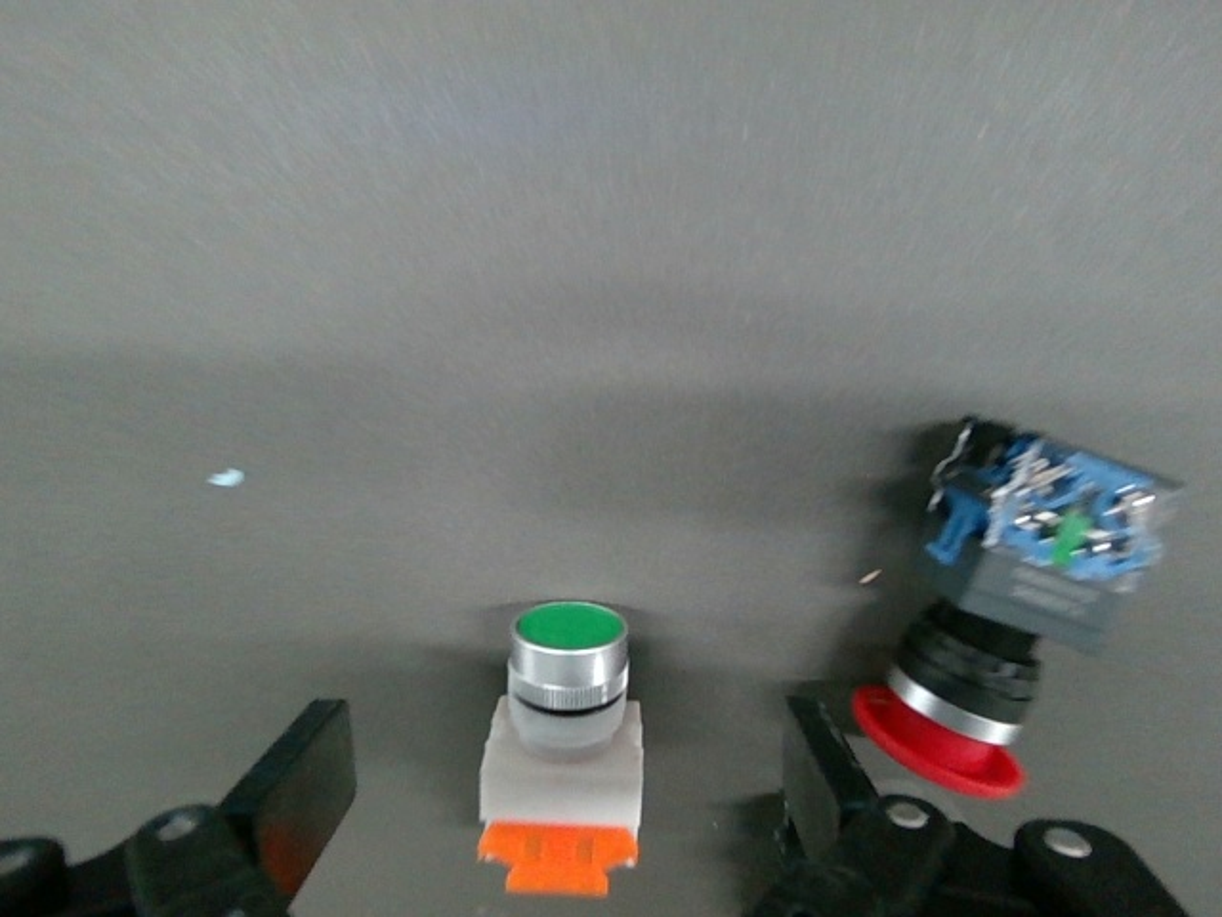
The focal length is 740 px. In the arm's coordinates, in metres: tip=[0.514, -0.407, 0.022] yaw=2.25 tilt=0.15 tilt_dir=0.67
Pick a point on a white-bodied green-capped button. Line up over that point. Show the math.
White-bodied green-capped button: at (560, 740)
Spot straight below the gripper: (570, 746)
Gap right in the picture ≈ -0.002 m
Gap up in the picture ≈ 0.004 m
Picture right, in the arm's axes = (cos(yaw), sin(yaw)) = (cos(2.25), sin(2.25)) = (-0.628, 0.778)
Picture up, in the arm's axes = (-sin(yaw), cos(yaw)) = (-0.778, -0.628)
Move = gap right * picture right + gap up * picture up = -0.002 * (-0.628, 0.778) + 0.004 * (-0.778, -0.628) = (-0.002, -0.004) m
Target = tip + move = (0.514, -0.407) + (-0.002, -0.004) = (0.512, -0.411) m
Distance to move = sqrt((-0.002)^2 + (-0.004)^2) = 0.004 m
Lined up before moving (within 0.02 m)? 0.004 < 0.02, so yes
